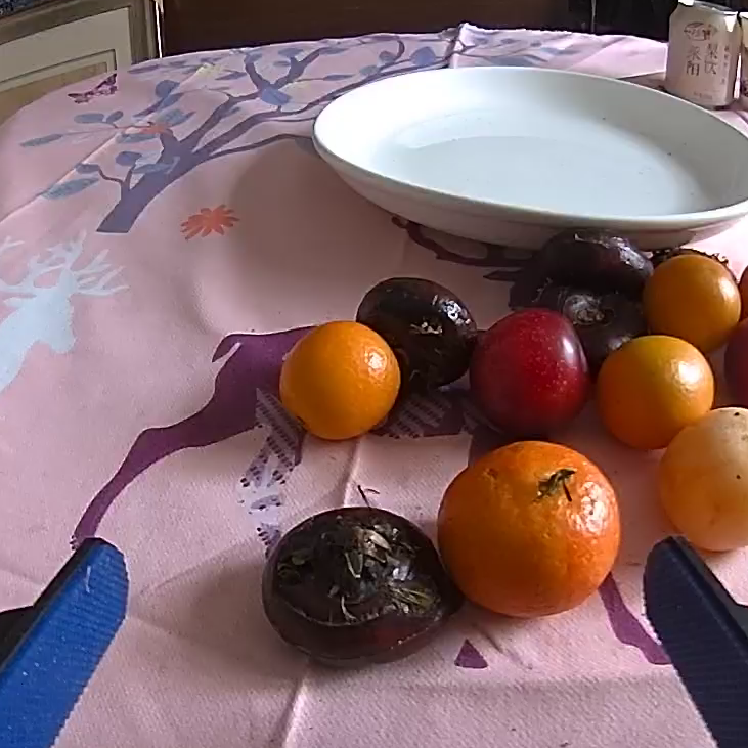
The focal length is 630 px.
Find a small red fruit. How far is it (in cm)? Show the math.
Position in the image: (526, 372)
Edges: (501, 319), (556, 428)
Apparent size = √((556 - 501)² + (428 - 319)²) = 122 px
True size ≈ 3.7 cm
Depth = focal length × true size / apparent size = 630 × 3.7 / 122 = 19.1 cm
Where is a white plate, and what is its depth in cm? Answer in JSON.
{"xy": [503, 156], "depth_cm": 35.5}
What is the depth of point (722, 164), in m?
0.32
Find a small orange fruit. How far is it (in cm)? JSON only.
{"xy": [526, 520], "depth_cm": 13.7}
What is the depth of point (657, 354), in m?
0.18
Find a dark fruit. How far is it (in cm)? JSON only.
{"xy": [355, 584], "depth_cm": 13.6}
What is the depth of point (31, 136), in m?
0.48
